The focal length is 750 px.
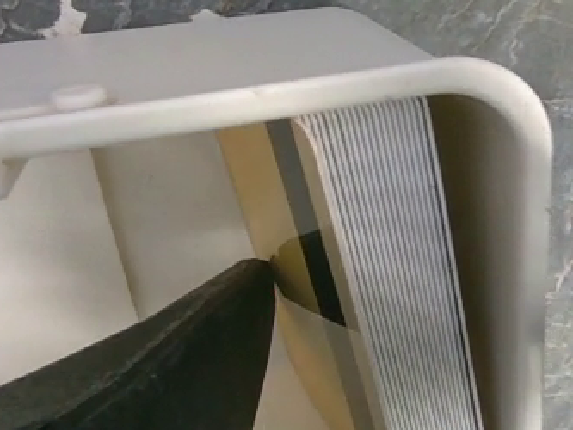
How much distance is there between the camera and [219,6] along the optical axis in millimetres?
148

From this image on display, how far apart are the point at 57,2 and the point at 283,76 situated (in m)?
0.065

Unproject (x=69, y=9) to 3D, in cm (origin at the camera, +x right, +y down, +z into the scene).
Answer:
(-3.8, -3.8, 14.6)

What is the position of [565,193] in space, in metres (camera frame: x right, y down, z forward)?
(0.069, -0.005, 0.177)

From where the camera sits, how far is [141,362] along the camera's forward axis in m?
0.099

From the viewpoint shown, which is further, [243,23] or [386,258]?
[243,23]

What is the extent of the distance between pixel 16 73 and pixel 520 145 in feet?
0.247

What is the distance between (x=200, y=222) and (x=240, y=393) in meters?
0.048

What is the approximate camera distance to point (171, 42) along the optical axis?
13.3 centimetres

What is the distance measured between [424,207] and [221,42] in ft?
0.145

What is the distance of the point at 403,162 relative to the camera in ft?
0.348

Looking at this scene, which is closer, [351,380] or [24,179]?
[351,380]

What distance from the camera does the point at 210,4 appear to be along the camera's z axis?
0.148m

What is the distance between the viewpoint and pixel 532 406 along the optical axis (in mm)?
129

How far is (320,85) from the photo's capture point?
9.6cm

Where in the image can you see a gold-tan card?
(314,339)

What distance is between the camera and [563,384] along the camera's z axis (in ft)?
0.685

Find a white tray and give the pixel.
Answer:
(510, 141)

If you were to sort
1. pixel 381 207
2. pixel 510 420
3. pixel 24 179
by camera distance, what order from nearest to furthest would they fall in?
pixel 381 207 → pixel 510 420 → pixel 24 179
